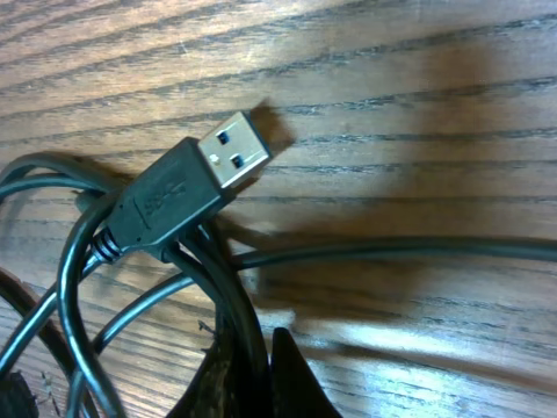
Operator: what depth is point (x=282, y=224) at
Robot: 0.097 meters.
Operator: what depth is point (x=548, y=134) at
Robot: 0.074 meters.
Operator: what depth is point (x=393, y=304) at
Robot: 0.094 meters.
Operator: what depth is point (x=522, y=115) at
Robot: 0.074 meters.
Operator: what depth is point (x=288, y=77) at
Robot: 0.086 meters.
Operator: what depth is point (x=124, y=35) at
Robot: 0.095 meters.
